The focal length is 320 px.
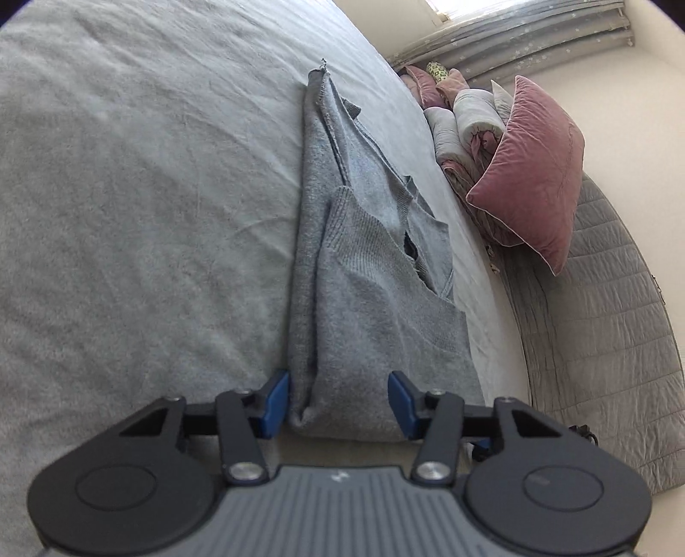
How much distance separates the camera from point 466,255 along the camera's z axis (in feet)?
2.260

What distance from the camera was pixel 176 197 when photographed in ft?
0.420

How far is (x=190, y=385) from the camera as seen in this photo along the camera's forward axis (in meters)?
0.109

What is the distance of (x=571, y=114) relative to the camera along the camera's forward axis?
1379 mm

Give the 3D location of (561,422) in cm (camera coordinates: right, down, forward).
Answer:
(69.1, 37.5, 77.4)

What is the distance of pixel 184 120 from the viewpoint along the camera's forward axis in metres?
0.143

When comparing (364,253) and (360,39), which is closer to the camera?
(364,253)

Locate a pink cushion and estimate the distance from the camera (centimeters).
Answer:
(531, 171), 77.3 centimeters

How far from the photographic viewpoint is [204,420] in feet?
0.281

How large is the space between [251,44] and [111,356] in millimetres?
304

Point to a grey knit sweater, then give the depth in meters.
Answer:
(364, 274), 0.198 meters

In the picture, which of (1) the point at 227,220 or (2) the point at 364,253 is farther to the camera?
(2) the point at 364,253

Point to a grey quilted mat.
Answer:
[600, 342]

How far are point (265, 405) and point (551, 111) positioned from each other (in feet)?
4.091

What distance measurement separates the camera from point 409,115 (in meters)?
0.842

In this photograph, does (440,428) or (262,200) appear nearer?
(440,428)

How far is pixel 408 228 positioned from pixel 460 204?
2.322ft

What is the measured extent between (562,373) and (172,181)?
1114 millimetres

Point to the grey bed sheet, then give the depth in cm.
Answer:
[128,193], 10.6 cm

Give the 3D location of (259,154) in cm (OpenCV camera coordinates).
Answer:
(-5.2, -9.6, 18.8)

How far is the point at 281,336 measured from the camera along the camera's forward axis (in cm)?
15.5
